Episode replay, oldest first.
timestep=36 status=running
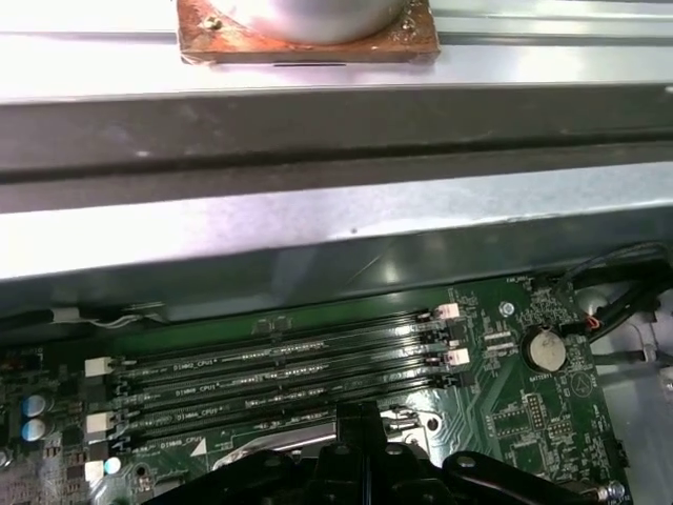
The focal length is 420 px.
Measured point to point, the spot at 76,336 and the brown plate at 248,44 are 6.9 inches apart.
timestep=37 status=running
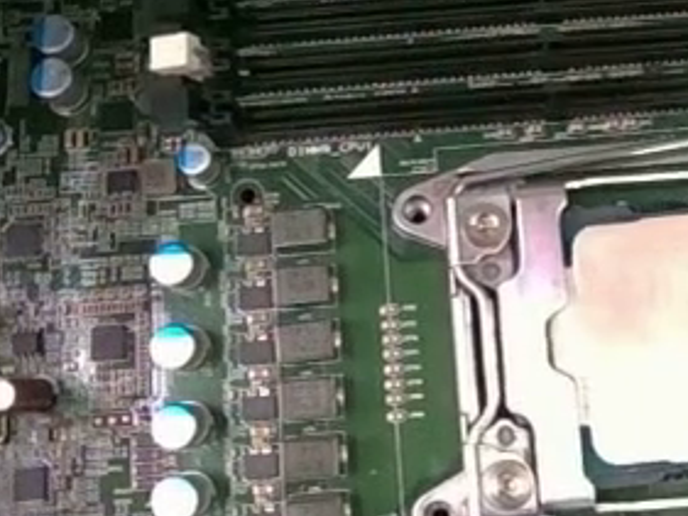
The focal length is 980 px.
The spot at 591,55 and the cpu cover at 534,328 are 2.2 inches apart.
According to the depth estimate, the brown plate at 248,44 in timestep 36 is 9.2 inches from the camera.
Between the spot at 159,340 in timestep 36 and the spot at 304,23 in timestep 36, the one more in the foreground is the spot at 159,340 in timestep 36.
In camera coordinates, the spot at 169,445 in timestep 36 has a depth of 6.7 inches.
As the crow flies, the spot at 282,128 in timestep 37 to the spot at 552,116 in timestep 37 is 2.0 inches.
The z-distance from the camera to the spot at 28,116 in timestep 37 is 7.8 inches.
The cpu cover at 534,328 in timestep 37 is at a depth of 6.8 inches.
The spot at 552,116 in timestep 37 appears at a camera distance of 7.2 inches.
